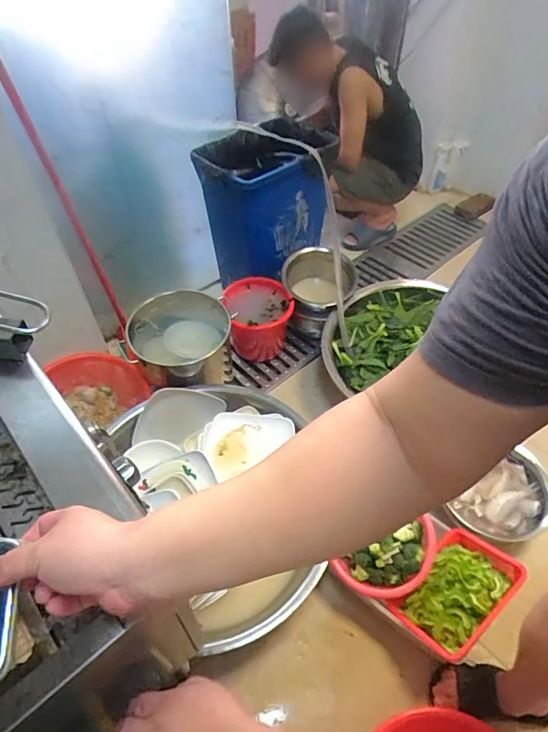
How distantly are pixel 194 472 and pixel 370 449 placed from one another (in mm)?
839

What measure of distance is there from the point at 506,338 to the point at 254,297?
132.5cm

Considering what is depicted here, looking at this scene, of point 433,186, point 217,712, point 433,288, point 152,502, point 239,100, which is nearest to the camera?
point 217,712

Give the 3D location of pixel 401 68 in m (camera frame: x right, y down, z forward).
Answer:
(0.531, -1.242, 1.857)

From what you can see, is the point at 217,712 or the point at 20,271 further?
the point at 20,271

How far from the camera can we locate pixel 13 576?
1.093 ft

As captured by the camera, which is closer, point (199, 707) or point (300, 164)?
point (199, 707)

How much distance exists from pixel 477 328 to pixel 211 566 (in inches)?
9.69

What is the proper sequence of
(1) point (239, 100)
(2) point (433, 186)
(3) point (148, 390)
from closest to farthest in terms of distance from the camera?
(3) point (148, 390)
(1) point (239, 100)
(2) point (433, 186)

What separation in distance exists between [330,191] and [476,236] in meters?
0.920

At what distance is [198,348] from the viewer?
4.755 feet

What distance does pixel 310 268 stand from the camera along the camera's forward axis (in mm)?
1723

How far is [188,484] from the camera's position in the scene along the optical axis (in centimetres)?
109.3

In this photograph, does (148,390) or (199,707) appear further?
(148,390)

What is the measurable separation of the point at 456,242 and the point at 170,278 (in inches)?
54.94

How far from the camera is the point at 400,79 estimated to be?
1878mm

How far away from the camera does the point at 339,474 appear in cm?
34.2

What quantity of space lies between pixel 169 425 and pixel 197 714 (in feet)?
2.944

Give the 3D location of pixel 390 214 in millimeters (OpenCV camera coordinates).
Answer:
(576, -747, 2200)

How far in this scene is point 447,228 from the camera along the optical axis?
2.297 metres

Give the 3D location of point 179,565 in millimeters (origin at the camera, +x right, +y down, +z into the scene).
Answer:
(-68, 143, 319)

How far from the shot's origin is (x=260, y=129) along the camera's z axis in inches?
60.99

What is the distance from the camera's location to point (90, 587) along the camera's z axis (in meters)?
0.319
